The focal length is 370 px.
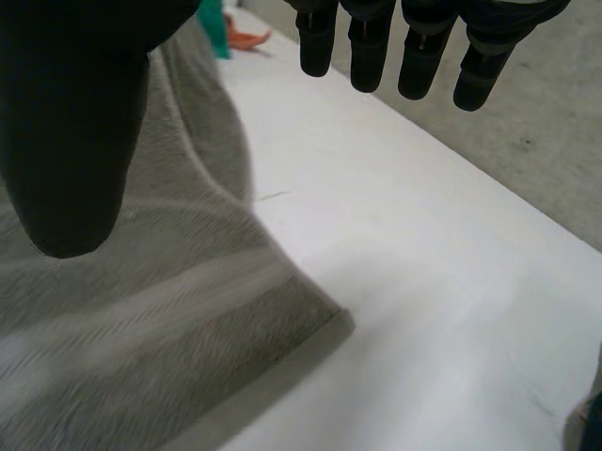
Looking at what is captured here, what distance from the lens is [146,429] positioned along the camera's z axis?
19.3cm

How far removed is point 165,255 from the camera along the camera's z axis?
10.92 inches

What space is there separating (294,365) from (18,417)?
0.15m

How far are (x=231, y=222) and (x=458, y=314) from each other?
0.722 ft

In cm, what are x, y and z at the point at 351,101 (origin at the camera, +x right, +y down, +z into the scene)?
(9.8, -22.0, 67.5)

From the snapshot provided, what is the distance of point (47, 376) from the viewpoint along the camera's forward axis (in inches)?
7.83

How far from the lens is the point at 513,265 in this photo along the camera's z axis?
1.415 feet

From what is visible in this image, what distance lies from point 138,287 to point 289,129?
316 millimetres

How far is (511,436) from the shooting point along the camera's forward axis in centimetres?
25.7

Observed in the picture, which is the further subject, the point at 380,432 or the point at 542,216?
the point at 542,216

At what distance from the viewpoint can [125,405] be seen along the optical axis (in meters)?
0.20

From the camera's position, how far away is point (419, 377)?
27.0cm

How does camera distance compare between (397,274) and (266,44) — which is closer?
(397,274)

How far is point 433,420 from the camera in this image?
248mm

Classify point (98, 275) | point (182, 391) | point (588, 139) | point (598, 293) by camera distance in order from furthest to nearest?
point (588, 139) → point (598, 293) → point (98, 275) → point (182, 391)

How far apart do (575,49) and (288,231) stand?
503mm

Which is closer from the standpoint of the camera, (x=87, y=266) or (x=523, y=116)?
(x=87, y=266)

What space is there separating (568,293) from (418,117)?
40.5cm

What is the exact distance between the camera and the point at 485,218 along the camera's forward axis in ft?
1.64

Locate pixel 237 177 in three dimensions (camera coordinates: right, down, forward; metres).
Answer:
(-0.061, -0.046, 0.379)

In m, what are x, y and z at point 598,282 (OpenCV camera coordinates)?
(0.390, 0.078, 0.476)

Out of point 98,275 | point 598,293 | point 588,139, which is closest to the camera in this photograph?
point 98,275

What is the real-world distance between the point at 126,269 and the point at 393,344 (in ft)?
0.67
